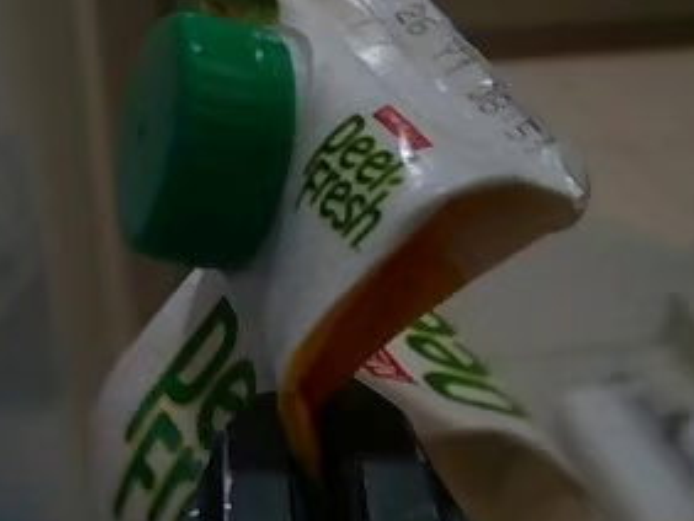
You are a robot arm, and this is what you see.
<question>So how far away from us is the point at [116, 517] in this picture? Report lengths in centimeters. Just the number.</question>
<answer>14.0</answer>
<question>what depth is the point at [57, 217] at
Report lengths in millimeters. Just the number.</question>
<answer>339</answer>
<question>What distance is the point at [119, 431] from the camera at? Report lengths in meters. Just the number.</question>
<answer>0.145</answer>
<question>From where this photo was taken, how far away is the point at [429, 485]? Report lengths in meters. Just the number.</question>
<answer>0.086</answer>
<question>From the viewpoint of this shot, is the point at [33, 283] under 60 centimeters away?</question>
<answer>Yes.</answer>
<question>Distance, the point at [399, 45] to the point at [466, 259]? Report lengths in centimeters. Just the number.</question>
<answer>2.7</answer>
